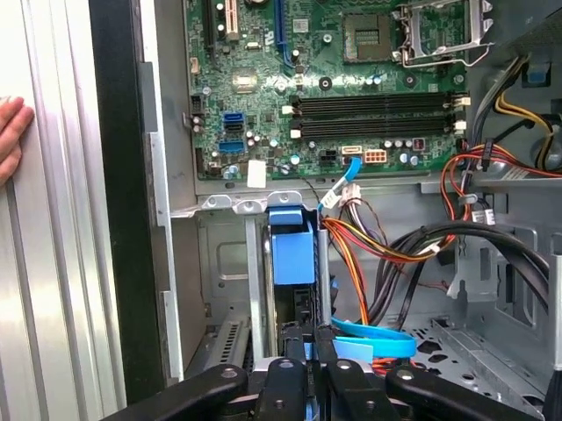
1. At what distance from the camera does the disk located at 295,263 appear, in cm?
about 18.2 cm
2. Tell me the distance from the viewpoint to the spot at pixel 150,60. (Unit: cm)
about 16.3 cm
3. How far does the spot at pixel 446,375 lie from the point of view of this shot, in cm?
about 25.7 cm
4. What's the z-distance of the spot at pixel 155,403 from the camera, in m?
about 0.091 m
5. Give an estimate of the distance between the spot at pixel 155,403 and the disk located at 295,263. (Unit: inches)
about 4.0 in
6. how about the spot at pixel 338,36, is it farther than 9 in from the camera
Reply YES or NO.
YES
